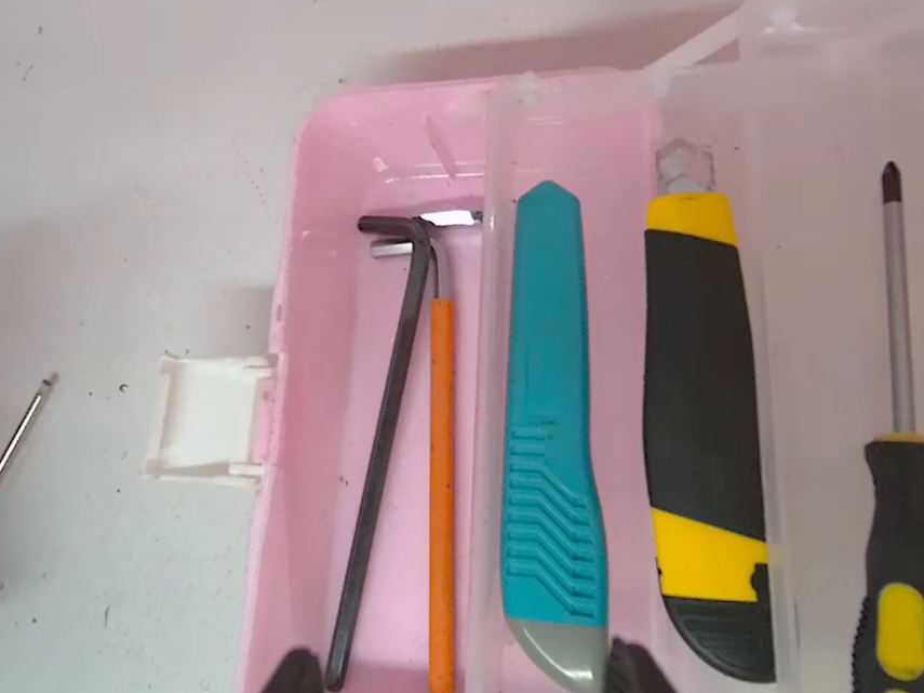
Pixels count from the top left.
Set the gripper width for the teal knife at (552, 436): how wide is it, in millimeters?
28 mm
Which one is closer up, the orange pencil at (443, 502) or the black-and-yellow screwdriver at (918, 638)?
The black-and-yellow screwdriver
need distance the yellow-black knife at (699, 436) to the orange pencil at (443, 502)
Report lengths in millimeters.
137 mm
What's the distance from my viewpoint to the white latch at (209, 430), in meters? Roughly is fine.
0.30 m
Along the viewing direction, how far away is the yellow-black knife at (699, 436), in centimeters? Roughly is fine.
22 cm
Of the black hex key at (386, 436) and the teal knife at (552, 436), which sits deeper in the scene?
The black hex key
